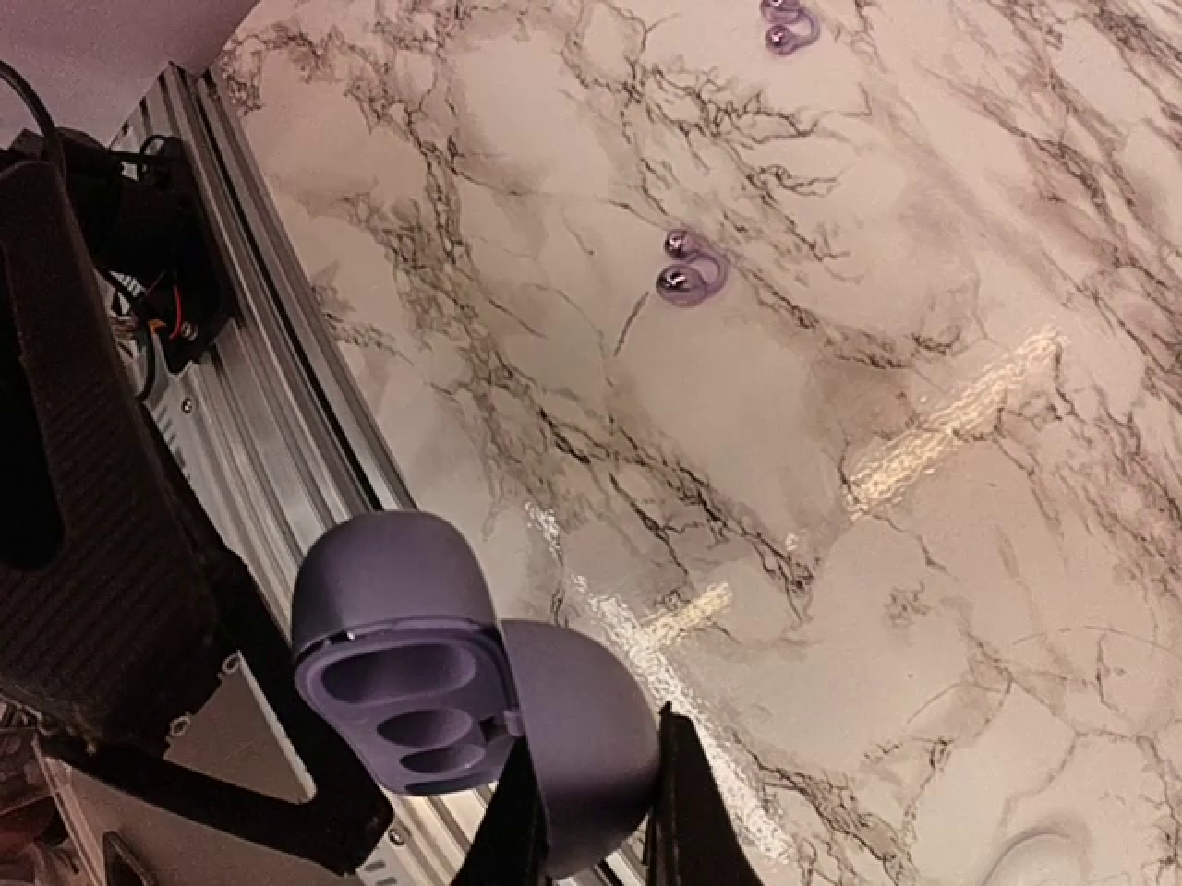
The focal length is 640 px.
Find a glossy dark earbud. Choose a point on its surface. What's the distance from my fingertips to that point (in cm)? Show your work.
Where the fingertips would meet: pixel (583, 761), depth ~ 9.4 cm
Glossy dark earbud: pixel (684, 285), depth ~ 24.0 cm
Forward = object depth - fingertip depth = 24.0 - 9.4 = 14.6 cm
Right of the fingertips ~ 4.1 cm
Down from the fingertips ~ -11.1 cm
Straight-line distance = sqrt(forward**2 + right**2 + down**2) = sqrt(14.6**2 + 4.1**2 + (-11.1)**2) = 18.8 cm
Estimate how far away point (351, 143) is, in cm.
31.6
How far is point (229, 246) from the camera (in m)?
0.346
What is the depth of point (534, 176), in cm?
27.1
